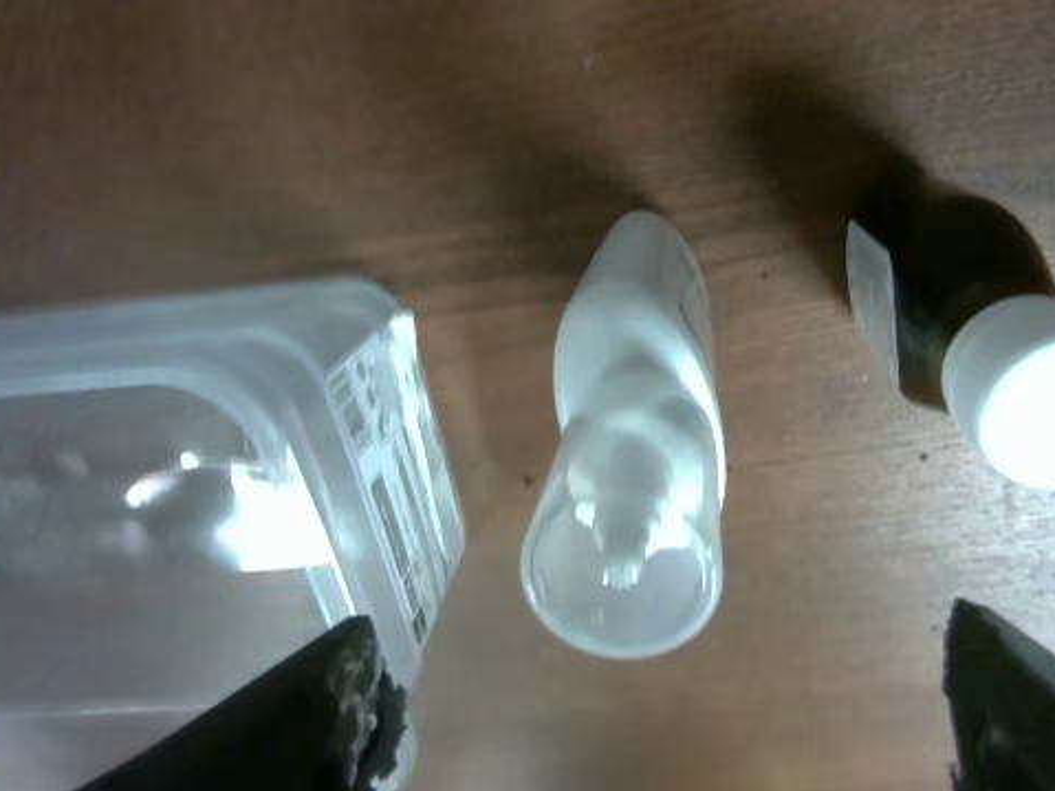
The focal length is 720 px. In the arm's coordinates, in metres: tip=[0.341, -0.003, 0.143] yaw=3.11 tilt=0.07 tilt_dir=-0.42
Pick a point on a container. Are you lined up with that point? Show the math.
Container: at (624, 560)
Spot straight below the gripper: (647, 517)
Gap right in the image ≈ -0.004 m
Gap up in the image ≈ -0.007 m
Image right, in the arm's axes = (cos(yaw), sin(yaw)) = (cos(3.11), sin(3.11)) = (-1.000, 0.032)
Image up, in the arm's axes = (-sin(yaw), cos(yaw)) = (-0.032, -1.000)
Move = gap right × image right + gap up × image up = -0.004 × (-1.000, 0.032) + (-0.007) × (-0.032, -1.000) = (0.004, 0.007) m
Goal = tip + move = (0.341, -0.003) + (0.004, 0.007) = (0.345, 0.004) m
Distance to move = √(0.004² + 0.007²) = 0.008 m
Lined up (within 0.02 m)? 0.008 < 0.02, so yes
